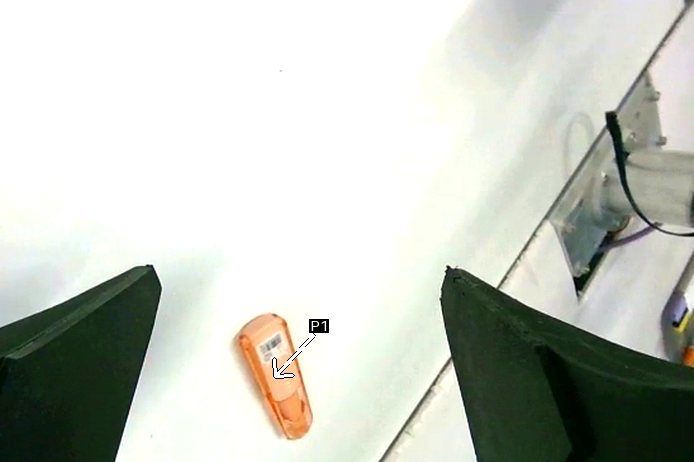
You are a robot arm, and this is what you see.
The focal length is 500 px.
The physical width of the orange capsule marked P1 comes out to 3cm.
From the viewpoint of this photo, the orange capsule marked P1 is 27cm away.
